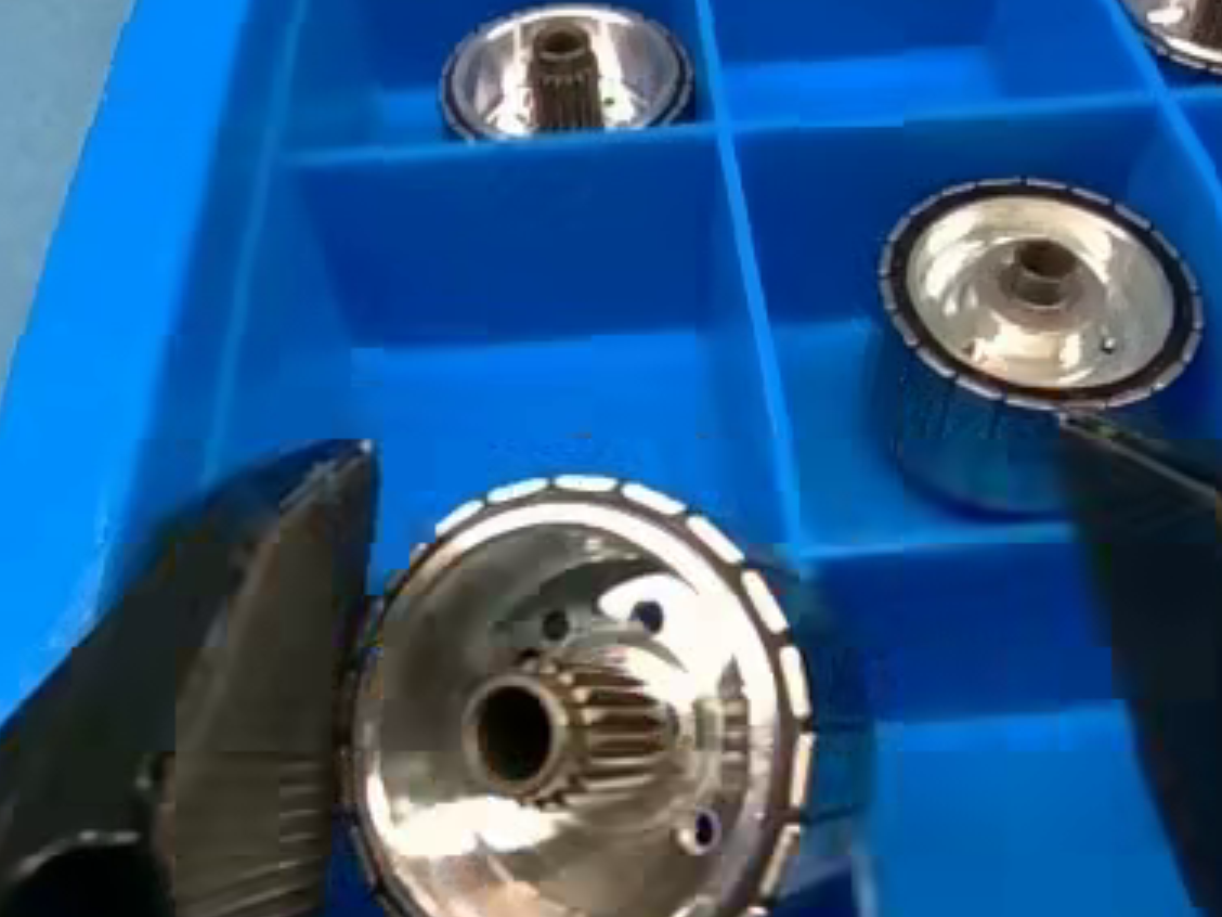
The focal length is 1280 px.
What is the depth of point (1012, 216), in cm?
15.8
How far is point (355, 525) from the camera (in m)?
0.106
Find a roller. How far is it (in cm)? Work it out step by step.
Pixel: (576, 756)
Endpoints: (389, 912), (788, 574)
Size in pixels = √((788 - 389)² + (912 - 574)²) = 523 px
Physical size ≈ 4.1 cm
Distance from the camera = focal length × physical size / size in pixels = 1280 × 4.1 / 523 = 10.0 cm
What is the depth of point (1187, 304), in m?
0.146
